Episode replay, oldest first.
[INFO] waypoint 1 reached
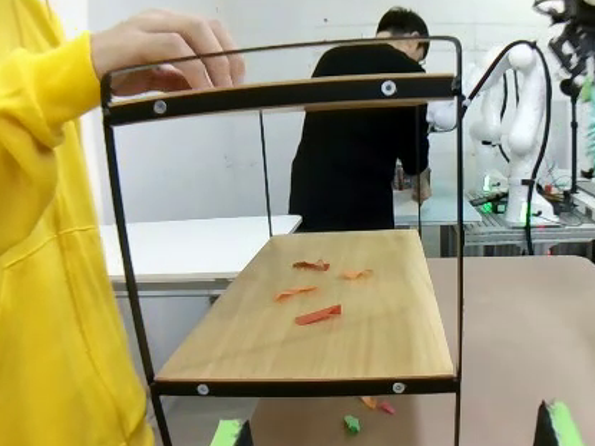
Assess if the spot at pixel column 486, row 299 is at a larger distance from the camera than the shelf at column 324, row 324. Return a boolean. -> True
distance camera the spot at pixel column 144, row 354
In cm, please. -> 33.2 cm.
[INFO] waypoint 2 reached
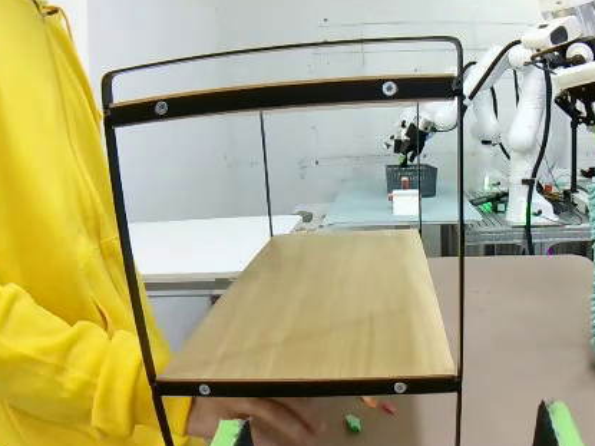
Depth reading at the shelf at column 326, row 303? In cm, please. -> 43.7 cm.
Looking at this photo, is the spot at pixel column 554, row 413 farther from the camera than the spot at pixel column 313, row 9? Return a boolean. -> False
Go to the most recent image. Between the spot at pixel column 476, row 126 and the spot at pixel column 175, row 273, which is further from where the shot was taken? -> The spot at pixel column 476, row 126.
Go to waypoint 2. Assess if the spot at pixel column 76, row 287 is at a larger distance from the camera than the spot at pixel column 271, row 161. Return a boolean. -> False
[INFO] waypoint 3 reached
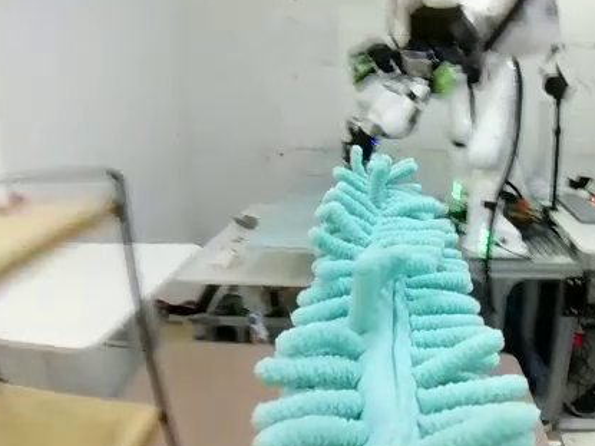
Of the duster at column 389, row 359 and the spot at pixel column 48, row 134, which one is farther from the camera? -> The spot at pixel column 48, row 134.
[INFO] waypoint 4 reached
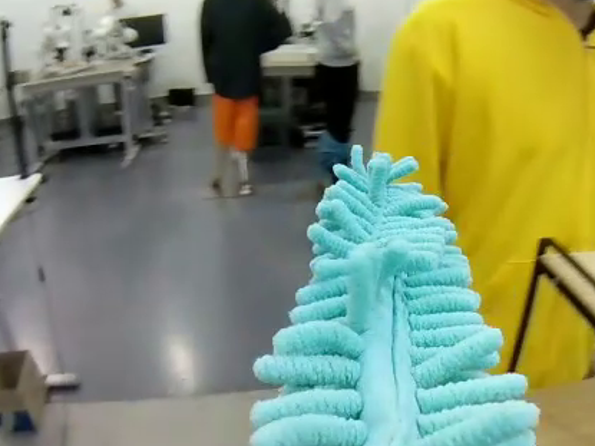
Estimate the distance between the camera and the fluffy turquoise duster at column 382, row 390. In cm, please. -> 9.7 cm.
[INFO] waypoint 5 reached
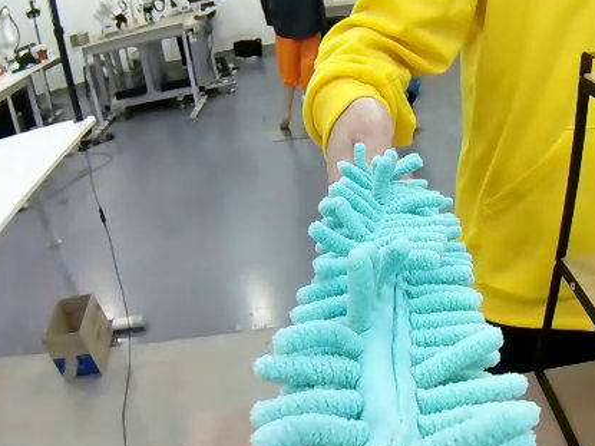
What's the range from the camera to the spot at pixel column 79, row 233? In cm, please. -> 287.7 cm.
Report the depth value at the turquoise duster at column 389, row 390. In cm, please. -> 9.7 cm.
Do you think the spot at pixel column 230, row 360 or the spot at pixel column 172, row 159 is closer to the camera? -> The spot at pixel column 230, row 360.
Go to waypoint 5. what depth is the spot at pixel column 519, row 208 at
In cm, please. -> 64.1 cm.
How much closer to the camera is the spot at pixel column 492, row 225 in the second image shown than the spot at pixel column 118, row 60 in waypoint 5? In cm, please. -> 290.0 cm.
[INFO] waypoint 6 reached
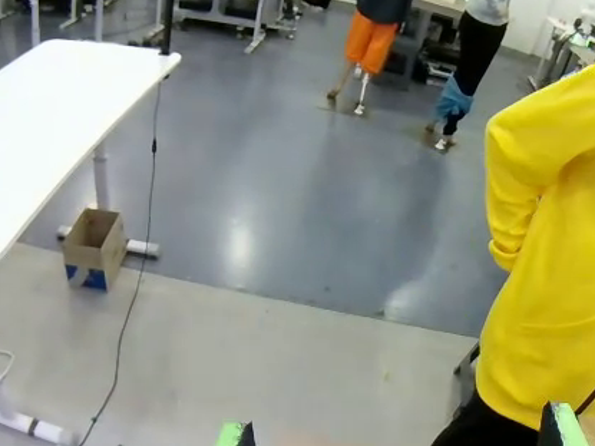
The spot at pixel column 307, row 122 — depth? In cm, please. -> 338.8 cm.
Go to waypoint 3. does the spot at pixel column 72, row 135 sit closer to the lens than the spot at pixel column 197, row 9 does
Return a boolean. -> True
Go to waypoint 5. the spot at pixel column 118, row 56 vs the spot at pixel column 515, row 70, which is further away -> The spot at pixel column 118, row 56.
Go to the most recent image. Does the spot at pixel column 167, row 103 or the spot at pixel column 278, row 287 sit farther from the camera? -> The spot at pixel column 167, row 103.
